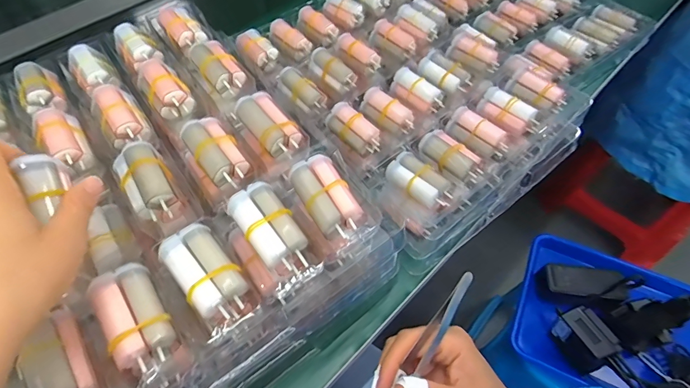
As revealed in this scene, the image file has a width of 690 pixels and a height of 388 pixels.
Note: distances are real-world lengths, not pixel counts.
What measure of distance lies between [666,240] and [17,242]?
144.0cm

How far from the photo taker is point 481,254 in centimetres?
128.1

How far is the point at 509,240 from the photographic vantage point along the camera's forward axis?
4.044ft

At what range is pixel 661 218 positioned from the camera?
1.03 meters

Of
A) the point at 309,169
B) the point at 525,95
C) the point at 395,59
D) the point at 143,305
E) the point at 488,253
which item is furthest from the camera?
the point at 488,253

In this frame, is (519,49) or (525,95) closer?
(525,95)

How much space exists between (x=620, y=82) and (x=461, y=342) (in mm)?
977

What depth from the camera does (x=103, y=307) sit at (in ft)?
0.78

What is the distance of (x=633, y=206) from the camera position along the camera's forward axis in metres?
1.06

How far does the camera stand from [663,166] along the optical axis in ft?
3.10

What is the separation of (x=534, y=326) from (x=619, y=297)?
0.483 feet

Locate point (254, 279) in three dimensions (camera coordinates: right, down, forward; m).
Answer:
(-0.071, 0.067, 0.295)

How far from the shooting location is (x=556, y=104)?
0.44 metres

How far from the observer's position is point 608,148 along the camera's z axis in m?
1.00

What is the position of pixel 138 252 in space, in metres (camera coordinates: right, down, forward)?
(-0.169, 0.048, 0.306)

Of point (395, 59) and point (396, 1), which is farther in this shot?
point (396, 1)

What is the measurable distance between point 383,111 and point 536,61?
282 millimetres

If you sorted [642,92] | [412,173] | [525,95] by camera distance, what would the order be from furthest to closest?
1. [642,92]
2. [525,95]
3. [412,173]

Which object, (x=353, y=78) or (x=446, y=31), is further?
(x=446, y=31)

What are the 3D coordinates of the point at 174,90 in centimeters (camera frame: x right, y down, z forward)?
(-15.7, -9.5, 34.7)

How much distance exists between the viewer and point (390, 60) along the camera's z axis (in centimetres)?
52.0

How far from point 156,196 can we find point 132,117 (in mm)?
101

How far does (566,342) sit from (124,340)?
62.1cm
